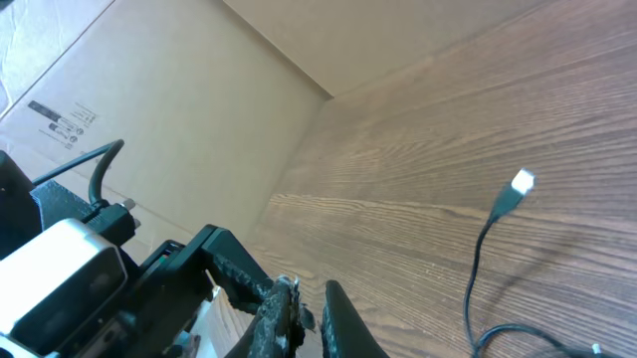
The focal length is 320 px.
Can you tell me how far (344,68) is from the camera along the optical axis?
924mm

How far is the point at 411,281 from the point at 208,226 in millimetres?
304

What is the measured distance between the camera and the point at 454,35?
651mm

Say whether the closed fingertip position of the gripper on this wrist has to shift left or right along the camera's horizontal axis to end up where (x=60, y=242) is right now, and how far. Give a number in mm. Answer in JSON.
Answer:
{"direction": "left", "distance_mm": 99}

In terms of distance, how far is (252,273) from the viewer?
19.0 centimetres

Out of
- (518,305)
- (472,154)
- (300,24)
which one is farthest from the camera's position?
(300,24)

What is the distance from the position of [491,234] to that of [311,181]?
1.771 ft

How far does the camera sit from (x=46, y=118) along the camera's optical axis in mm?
802

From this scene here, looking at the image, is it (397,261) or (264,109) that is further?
(264,109)

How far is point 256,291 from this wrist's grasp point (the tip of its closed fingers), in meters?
0.12

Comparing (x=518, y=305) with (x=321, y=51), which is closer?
(x=518, y=305)

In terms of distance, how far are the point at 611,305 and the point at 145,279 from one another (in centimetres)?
33.8

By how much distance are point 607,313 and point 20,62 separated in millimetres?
1169

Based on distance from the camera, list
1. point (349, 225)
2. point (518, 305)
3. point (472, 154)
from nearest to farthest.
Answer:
1. point (518, 305)
2. point (472, 154)
3. point (349, 225)

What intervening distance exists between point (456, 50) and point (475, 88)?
0.504 feet

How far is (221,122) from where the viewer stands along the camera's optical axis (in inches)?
39.23

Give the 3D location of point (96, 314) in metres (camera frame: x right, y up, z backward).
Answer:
(-0.104, -0.065, -0.151)

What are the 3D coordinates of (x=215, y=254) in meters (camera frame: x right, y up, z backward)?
(-0.060, -0.046, -0.194)

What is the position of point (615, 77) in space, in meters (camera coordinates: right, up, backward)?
(0.328, 0.110, -0.351)

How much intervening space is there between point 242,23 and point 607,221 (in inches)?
40.61

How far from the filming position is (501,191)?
38.3cm

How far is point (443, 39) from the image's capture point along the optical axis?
67.1 centimetres

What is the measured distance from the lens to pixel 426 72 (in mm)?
688

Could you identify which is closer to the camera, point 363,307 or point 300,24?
point 363,307

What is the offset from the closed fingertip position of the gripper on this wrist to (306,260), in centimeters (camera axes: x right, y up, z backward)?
(-2.0, -13.3, -56.2)

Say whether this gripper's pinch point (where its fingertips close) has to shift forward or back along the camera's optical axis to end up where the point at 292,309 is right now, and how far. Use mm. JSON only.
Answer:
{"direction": "back", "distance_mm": 21}

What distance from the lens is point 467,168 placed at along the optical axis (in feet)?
1.47
